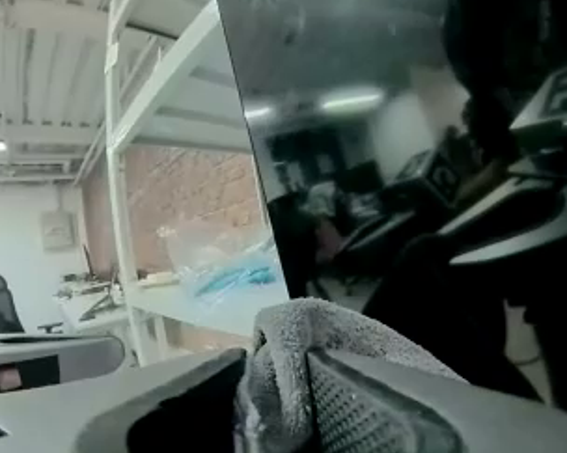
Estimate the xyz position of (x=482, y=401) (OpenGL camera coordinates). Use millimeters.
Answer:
(50, -45, -57)

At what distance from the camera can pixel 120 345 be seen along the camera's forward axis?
7.16 inches

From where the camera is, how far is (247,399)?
9.2 centimetres

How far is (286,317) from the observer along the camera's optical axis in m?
0.11

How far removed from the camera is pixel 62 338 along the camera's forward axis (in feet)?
0.50

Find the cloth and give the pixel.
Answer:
(314, 332)

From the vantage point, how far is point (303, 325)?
0.349ft

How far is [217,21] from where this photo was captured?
1.105 ft

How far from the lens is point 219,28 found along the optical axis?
0.35m

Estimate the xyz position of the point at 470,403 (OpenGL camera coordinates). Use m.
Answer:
(0.046, -0.045, -0.057)

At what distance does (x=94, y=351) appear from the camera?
159 millimetres
